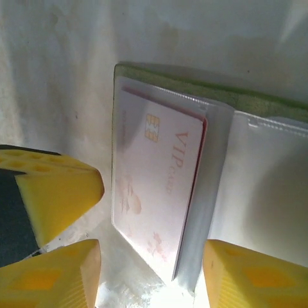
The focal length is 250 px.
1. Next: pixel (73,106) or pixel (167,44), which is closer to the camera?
Pixel (167,44).
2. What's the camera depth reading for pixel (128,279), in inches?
7.4 inches.
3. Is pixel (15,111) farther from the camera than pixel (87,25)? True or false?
True.
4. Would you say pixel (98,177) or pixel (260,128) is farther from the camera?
Pixel (98,177).
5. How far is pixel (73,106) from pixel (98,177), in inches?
3.0 inches.
